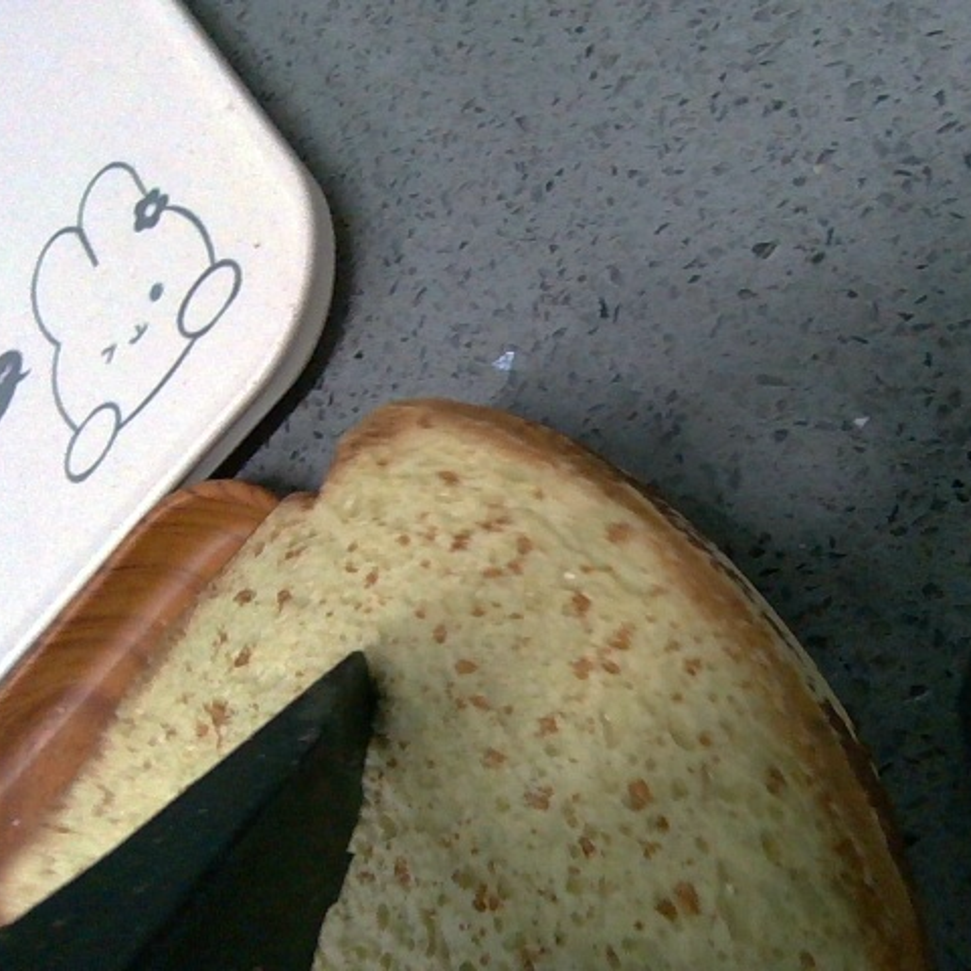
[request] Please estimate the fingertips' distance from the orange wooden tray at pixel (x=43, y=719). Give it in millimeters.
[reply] 154 millimetres
